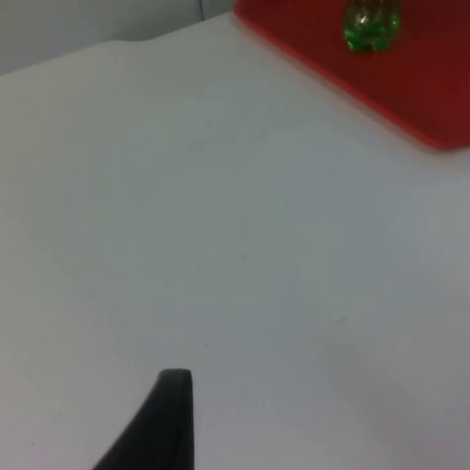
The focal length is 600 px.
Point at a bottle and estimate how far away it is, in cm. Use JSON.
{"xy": [373, 15], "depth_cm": 64.1}
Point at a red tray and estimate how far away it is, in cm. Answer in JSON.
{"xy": [447, 83], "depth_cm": 62.5}
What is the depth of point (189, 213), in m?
0.543
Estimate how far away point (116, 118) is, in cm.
64.5
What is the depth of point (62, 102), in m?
0.672
